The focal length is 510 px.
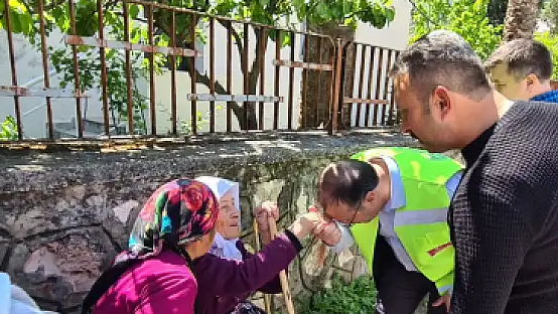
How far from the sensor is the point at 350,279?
4219 millimetres

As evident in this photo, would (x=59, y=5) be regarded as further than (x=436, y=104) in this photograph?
Yes

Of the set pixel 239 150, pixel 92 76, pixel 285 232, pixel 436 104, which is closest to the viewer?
pixel 436 104

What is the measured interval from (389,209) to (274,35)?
1997 mm

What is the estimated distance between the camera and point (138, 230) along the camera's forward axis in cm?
195

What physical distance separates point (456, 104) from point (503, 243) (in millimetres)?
585

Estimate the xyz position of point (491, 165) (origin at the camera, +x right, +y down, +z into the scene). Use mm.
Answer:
(596, 27, 1422)

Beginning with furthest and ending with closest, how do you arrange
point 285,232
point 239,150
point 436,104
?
point 239,150
point 285,232
point 436,104

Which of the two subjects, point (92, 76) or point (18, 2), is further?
point (92, 76)

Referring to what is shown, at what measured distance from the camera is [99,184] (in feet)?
7.66

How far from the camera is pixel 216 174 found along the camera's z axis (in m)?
2.87

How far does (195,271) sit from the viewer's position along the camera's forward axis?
1.99 meters

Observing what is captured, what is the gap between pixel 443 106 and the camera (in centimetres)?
178

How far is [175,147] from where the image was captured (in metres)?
3.11

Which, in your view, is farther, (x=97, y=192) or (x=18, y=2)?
(x=18, y=2)

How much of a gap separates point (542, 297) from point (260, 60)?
2.75 meters

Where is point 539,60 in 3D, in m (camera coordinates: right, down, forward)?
(1.69, -0.62, 3.34)

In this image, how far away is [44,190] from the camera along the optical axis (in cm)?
213

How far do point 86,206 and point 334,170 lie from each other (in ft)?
3.76

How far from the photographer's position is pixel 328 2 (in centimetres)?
411

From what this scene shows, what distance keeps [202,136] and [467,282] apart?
2.34 m

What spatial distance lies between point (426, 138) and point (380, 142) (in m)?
2.44

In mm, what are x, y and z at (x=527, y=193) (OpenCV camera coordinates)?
(672, 102, 1361)
